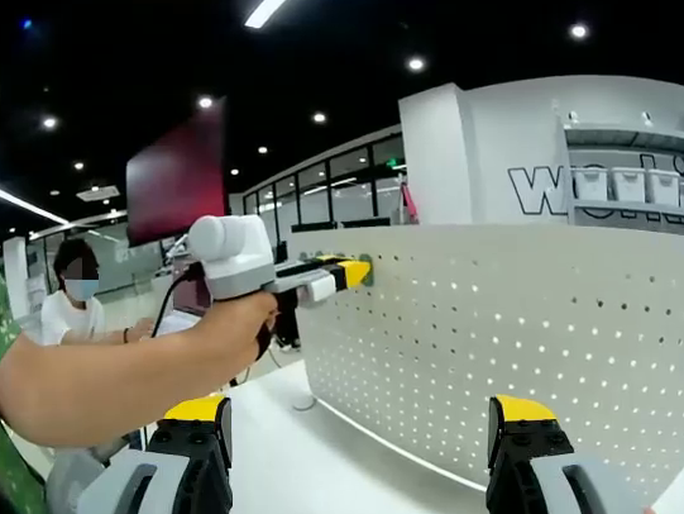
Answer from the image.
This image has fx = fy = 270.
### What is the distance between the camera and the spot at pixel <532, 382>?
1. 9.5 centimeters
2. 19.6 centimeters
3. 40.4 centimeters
2.

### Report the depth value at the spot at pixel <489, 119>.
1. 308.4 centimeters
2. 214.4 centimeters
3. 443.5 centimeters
2.

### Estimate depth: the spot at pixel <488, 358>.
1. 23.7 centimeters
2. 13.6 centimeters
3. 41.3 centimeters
1.

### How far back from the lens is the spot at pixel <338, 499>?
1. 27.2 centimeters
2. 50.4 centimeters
1.

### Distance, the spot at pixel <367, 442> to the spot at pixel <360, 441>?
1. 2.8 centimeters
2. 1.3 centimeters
2.

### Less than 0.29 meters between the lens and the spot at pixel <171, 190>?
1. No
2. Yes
1.

